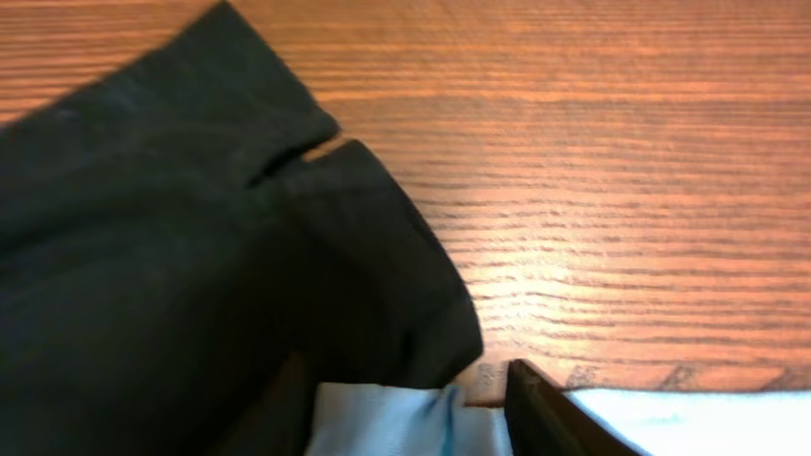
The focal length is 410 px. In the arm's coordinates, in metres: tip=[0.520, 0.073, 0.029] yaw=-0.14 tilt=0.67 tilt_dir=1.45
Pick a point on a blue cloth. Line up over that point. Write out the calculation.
Blue cloth: at (375, 419)
Going straight down, the gripper lands at: (404, 364)
Error right in the picture ≈ -0.008 m
Error up in the picture ≈ -0.015 m
Picture right, in the arm's axes = (cos(yaw), sin(yaw)) = (cos(-0.14), sin(-0.14)) = (0.990, -0.140)
Picture up, in the arm's axes = (-sin(yaw), cos(yaw)) = (0.140, 0.990)
Move = error right · picture right + error up · picture up = -0.008 · (0.990, -0.140) + (-0.015) · (0.140, 0.990) = (-0.010, -0.014) m
New position = tip + move = (0.520, 0.073) + (-0.010, -0.014) = (0.510, 0.059) m
Distance to move = √((-0.010)² + (-0.014)²) = 0.017 m
Lined up already (within 0.02 m)? 0.017 < 0.02, so yes
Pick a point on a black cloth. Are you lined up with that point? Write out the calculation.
Black cloth: at (223, 270)
Going straight down, the gripper lands at: (404, 364)
Error right in the picture ≈ -0.053 m
Error up in the picture ≈ 0.026 m
Picture right, in the arm's axes = (cos(yaw), sin(yaw)) = (cos(-0.14), sin(-0.14)) = (0.990, -0.140)
Picture up, in the arm's axes = (-sin(yaw), cos(yaw)) = (0.140, 0.990)
Move = error right · picture right + error up · picture up = -0.053 · (0.990, -0.140) + 0.026 · (0.140, 0.990) = (-0.049, 0.033) m
New position = tip + move = (0.520, 0.073) + (-0.049, 0.033) = (0.471, 0.106) m
Distance to move = √((-0.049)² + 0.033²) = 0.059 m
Lined up (within 0.02 m)? 0.059 ≥ 0.02, so no
